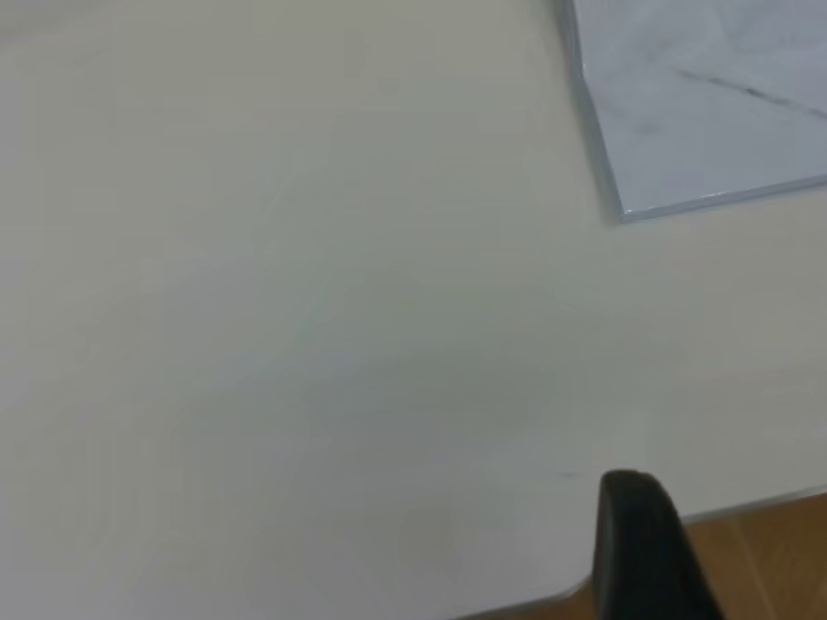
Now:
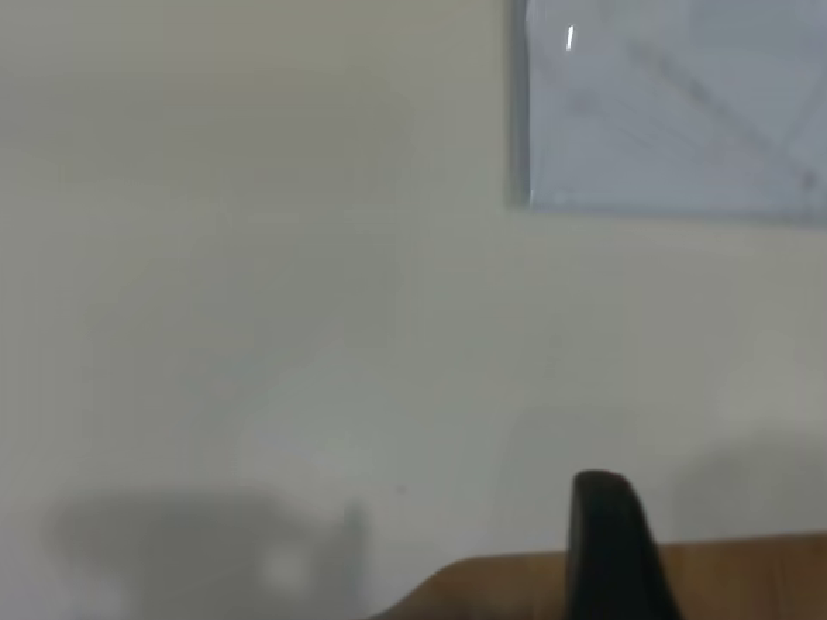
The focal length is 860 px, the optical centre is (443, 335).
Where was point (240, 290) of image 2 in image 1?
[398, 341]
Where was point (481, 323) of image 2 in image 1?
[603, 321]
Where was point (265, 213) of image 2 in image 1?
[406, 280]
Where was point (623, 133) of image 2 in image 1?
[688, 148]
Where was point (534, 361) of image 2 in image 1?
[660, 341]
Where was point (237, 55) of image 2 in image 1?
[363, 178]
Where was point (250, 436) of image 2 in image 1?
[429, 449]
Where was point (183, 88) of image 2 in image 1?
[329, 210]
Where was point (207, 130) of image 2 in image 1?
[352, 234]
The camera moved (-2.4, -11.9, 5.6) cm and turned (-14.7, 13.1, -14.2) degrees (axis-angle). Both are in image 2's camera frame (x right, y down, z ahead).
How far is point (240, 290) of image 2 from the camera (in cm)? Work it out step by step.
Match in image 1: (398, 341)
Lens distortion: small
Corrected for the turn = (398, 341) rotated by (14.7, -13.1, 14.2) degrees = (219, 75)
Shift in y = 75 - 290 = -215 px
Pixels from centre = 75 - 335 = -260 px
Depth = (focal length × move down - pixels from centre × move ahead) / shift = (860 × (-11.9) - (-260) × 5.6) / (-215) = (-10234 - (-1456)) / (-215) = -8778 / (-215) = 40.8 cm
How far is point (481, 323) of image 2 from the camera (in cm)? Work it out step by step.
Match in image 1: (603, 321)
Lens distortion: small
Corrected for the turn = (603, 321) rotated by (14.7, -13.1, 14.2) degrees = (434, 114)
Shift in y = 114 - 323 = -209 px
Pixels from centre = 114 - 335 = -221 px
Depth = (focal length × move down - pixels from centre × move ahead) / shift = (860 × (-11.9) - (-221) × 5.6) / (-209) = (-10234 - (-1237.6)) / (-209) = -8996.4 / (-209) = 43.0 cm
